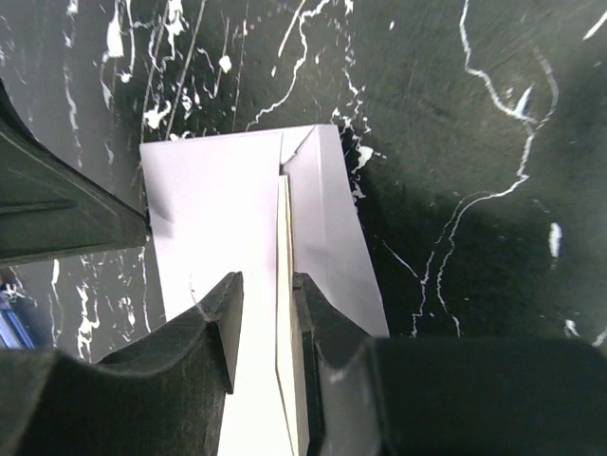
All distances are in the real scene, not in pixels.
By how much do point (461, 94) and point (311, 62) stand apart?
0.057 metres

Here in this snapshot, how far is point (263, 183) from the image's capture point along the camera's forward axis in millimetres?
180

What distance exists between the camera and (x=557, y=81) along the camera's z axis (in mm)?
119

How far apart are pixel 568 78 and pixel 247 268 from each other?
14.1 cm

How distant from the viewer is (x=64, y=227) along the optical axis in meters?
0.184

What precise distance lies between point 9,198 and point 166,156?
72 mm

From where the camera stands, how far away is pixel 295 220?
0.174 m

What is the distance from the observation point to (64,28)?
235 millimetres

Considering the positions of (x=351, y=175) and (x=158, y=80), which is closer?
(x=351, y=175)

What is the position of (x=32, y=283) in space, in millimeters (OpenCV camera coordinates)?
(-227, 47, 333)

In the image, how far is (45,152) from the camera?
17.8 centimetres

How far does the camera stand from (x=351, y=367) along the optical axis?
0.045 meters

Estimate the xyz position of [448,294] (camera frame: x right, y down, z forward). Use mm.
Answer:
(51, 24, 148)

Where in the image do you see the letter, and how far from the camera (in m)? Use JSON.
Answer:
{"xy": [285, 247], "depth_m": 0.178}

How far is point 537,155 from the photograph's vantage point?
0.125 m

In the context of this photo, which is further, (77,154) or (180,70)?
(77,154)

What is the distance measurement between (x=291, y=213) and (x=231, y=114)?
0.053m
